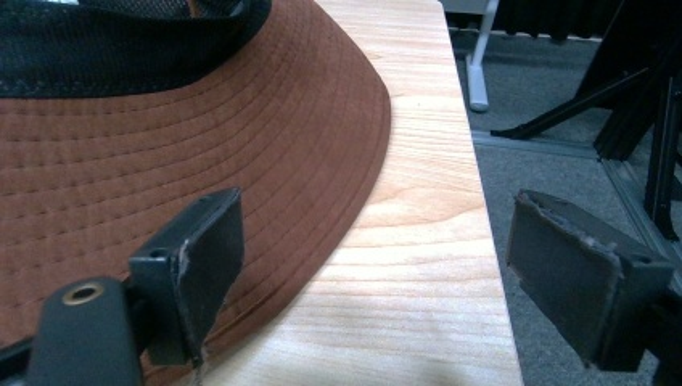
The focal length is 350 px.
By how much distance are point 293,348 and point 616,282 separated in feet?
0.311

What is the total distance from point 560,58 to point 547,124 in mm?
862

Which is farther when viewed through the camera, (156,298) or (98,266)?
(98,266)

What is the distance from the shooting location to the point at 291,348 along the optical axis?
4.71 inches

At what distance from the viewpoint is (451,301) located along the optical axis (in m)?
0.134

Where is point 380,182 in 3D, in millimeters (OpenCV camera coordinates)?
(21, -5, 183)

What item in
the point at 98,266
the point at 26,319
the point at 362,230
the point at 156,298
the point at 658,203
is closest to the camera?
the point at 156,298

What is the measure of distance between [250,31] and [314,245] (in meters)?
0.104

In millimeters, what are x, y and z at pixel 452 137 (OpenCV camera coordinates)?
(69, -34, 214)

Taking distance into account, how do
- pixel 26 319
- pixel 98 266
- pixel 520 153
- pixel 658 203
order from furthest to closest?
pixel 520 153 → pixel 658 203 → pixel 98 266 → pixel 26 319

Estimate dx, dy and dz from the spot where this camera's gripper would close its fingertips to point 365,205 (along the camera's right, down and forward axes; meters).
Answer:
(0.004, -0.001, 0.058)

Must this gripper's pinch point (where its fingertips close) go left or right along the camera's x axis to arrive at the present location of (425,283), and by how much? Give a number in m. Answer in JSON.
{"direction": "right", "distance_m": 0.025}

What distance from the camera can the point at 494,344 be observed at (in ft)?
0.402

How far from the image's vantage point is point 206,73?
147 mm

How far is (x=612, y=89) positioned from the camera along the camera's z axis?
42.09 inches

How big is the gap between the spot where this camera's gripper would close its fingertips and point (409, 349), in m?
0.051

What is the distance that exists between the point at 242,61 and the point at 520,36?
7.465ft

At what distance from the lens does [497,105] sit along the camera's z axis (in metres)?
1.416

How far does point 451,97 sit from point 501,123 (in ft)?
3.980

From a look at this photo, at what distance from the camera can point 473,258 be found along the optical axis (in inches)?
5.91

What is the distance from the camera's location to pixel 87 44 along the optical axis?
0.361 ft

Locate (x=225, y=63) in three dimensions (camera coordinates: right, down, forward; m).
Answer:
(-0.051, -0.058, 0.155)

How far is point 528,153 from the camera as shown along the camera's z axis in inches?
47.25

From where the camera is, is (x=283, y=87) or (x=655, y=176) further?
(x=655, y=176)

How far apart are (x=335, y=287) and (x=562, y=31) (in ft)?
7.534

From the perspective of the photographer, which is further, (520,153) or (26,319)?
(520,153)

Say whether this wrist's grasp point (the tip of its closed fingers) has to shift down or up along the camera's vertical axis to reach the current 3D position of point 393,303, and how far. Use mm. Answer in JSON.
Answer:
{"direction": "down", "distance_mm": 36}
